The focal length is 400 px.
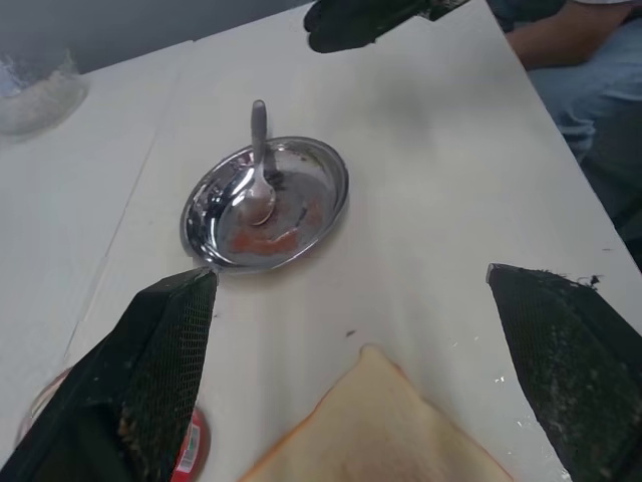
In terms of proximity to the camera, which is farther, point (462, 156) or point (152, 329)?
point (462, 156)

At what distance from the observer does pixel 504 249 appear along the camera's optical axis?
25.4 cm

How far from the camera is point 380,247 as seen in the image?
282mm

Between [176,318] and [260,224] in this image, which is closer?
[176,318]

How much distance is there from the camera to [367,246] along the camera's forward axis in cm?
28.6

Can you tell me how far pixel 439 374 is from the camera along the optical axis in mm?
220

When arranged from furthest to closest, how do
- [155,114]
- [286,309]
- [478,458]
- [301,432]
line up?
[155,114] > [286,309] > [301,432] > [478,458]

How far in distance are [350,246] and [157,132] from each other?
1.069ft

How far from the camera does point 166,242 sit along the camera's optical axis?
1.166 feet

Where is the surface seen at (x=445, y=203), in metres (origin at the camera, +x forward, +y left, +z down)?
(0.289, -0.091, -0.030)

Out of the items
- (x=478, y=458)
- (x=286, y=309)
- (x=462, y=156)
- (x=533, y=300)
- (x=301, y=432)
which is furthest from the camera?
(x=462, y=156)

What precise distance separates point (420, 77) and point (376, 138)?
0.297ft

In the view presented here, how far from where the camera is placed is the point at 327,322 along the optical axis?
260 mm

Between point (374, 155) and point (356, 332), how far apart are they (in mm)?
162

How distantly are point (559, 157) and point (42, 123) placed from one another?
66.3cm

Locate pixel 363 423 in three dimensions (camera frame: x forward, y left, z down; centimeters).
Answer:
(21.1, -2.3, 9.5)

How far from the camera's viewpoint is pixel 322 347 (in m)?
0.251

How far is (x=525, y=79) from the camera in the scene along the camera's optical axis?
0.344m

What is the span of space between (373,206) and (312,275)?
73 millimetres

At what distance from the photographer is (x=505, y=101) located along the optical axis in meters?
0.335

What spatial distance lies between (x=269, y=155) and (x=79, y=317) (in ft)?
0.701

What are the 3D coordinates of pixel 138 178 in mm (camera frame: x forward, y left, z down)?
(434, 200, -73)

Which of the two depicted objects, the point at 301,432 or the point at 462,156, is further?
the point at 462,156
